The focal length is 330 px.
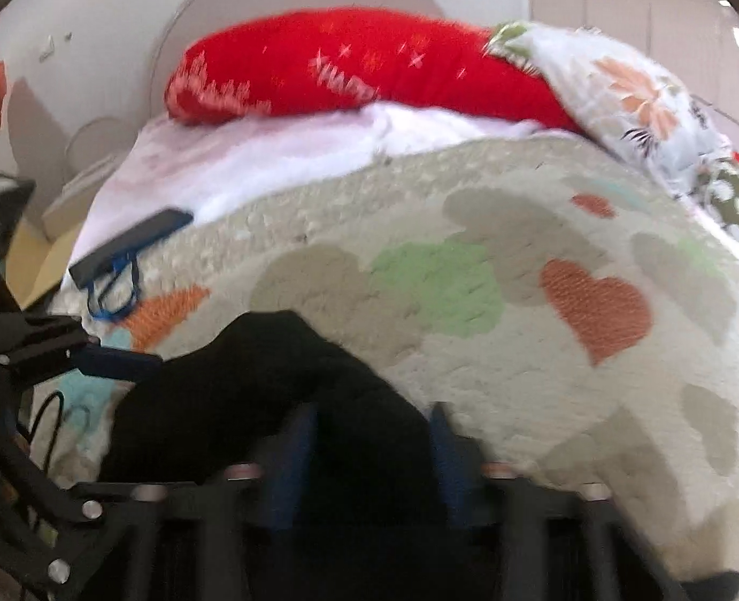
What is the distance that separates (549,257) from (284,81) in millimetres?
590

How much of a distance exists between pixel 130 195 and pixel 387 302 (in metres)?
0.457

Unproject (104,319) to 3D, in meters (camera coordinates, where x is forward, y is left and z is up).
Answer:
(0.209, 0.221, -0.011)

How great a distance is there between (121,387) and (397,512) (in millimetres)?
188

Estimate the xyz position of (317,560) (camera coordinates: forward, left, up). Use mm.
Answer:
(83, 17, -85)

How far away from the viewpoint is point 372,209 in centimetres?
28.1

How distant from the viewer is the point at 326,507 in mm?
97

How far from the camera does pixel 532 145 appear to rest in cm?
38.4

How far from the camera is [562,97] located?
0.393m

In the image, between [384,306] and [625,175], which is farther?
[625,175]

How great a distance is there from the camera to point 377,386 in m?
0.123

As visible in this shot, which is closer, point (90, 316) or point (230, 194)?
point (90, 316)

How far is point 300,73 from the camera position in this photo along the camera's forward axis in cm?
51.4

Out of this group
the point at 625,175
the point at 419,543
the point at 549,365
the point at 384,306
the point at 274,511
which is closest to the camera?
the point at 274,511

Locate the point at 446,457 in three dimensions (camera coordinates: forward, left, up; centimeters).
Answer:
(8.3, -2.2, -4.4)

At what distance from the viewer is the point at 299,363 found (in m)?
0.129

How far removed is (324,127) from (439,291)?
0.461m

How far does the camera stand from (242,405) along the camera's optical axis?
0.393ft

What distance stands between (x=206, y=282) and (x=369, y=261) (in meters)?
0.128

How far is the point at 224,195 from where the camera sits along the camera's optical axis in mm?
348

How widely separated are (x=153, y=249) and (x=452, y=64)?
0.536 m

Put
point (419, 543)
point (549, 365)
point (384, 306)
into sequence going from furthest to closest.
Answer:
1. point (384, 306)
2. point (549, 365)
3. point (419, 543)

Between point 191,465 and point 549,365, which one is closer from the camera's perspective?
point 191,465
